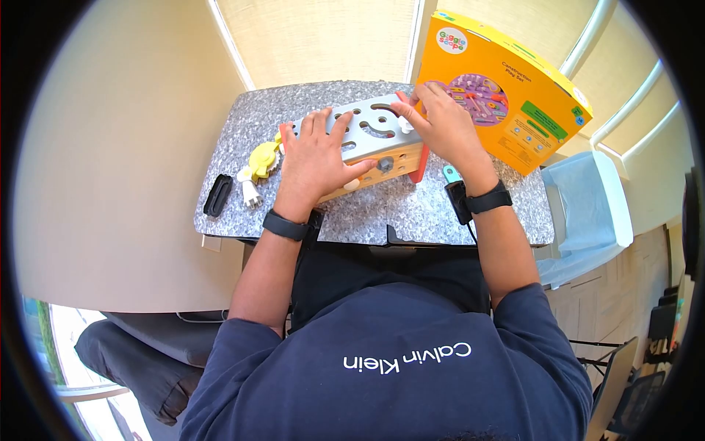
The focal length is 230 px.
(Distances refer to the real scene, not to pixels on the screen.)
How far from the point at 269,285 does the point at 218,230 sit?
272mm

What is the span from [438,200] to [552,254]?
43.91 inches

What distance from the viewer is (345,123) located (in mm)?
333

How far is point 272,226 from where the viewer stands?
28.9 centimetres

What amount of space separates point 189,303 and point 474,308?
0.97 metres

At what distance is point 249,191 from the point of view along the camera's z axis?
1.496ft

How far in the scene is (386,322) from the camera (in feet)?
0.85

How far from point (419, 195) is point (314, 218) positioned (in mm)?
256

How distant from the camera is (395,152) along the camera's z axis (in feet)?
1.20

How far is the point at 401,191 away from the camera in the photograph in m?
0.49

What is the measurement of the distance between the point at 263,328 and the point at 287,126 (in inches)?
12.83

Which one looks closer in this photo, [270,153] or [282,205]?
[282,205]

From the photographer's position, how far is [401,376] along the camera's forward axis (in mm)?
168

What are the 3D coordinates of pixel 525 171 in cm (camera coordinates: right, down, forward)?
(46.5, -14.5, 48.3)

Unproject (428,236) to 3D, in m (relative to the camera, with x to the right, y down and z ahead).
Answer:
(0.151, 0.025, 0.461)

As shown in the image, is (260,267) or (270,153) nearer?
(260,267)

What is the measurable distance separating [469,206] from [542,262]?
32.89 inches

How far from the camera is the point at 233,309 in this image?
29.6 centimetres

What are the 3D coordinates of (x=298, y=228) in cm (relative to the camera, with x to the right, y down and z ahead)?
(-8.0, 0.6, 29.9)

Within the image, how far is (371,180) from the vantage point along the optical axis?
415 mm
